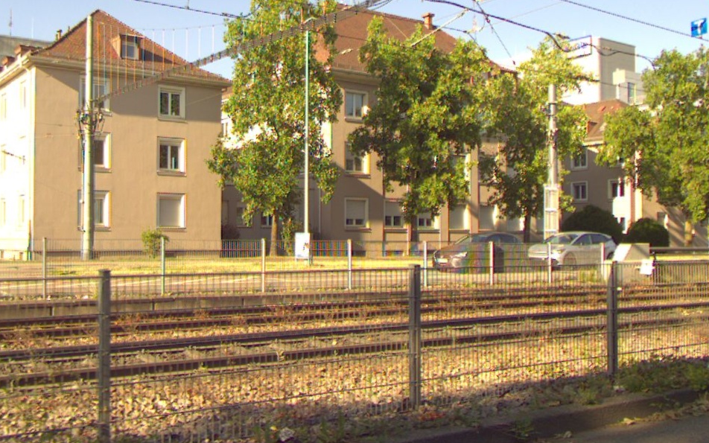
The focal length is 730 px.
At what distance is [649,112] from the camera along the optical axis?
68.8 meters

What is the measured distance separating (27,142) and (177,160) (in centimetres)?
860

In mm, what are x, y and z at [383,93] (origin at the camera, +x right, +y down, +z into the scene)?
(1608, -7286, 44279)

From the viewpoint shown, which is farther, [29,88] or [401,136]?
[401,136]

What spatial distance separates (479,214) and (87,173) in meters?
35.0

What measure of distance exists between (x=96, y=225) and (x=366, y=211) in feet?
67.2

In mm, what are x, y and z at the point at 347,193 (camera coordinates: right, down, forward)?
(-610, -1840, 51082)

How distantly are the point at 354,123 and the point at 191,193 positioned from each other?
1119 cm

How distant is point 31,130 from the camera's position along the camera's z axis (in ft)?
115

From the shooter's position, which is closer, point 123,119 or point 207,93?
point 123,119

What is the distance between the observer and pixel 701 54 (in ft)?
210

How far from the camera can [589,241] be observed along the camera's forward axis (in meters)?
24.4

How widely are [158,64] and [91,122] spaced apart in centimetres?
493

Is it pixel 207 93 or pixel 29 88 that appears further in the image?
pixel 207 93

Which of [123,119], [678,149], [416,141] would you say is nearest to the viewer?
[123,119]

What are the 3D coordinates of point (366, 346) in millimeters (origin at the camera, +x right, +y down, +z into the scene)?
(116, 1457, 9086)

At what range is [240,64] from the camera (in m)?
39.9

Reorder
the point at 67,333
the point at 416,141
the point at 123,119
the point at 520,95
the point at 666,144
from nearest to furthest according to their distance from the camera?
the point at 67,333
the point at 123,119
the point at 416,141
the point at 520,95
the point at 666,144

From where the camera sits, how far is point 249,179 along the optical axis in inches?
1491

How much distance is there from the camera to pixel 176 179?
40.5 metres

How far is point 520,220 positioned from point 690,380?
47.3 m

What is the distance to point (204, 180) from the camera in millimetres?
41738

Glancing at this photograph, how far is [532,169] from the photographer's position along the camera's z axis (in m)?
50.6
